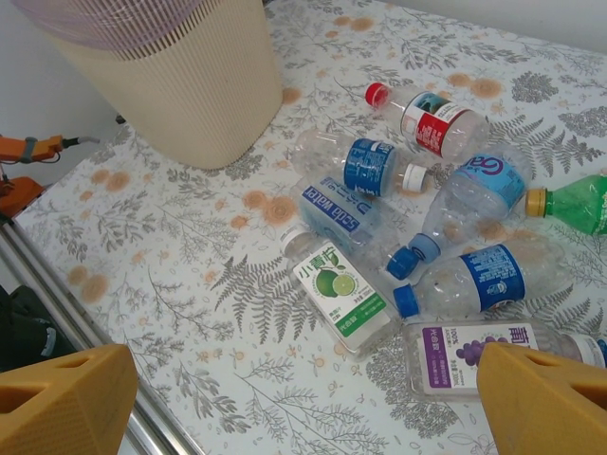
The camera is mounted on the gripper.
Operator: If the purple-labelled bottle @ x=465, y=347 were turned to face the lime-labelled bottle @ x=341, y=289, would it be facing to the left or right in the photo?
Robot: left
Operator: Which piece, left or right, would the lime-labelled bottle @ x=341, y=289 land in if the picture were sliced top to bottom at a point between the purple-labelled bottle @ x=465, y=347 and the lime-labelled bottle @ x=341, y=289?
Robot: left
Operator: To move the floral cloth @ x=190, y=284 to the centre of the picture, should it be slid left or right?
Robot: right
